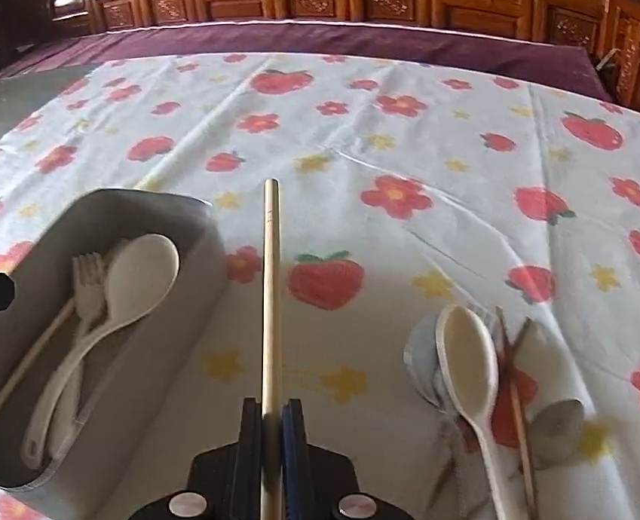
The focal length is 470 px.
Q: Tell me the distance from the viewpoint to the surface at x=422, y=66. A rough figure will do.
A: Roughly 58 cm.
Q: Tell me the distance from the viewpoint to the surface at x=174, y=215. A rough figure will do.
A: Roughly 30 cm.
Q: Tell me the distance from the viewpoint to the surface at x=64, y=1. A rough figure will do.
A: Roughly 138 cm.
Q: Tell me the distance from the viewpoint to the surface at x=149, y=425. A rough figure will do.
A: Roughly 23 cm.
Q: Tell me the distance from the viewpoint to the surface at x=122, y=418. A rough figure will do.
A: Roughly 21 cm.
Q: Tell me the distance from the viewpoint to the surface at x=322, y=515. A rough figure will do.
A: Roughly 8 cm.
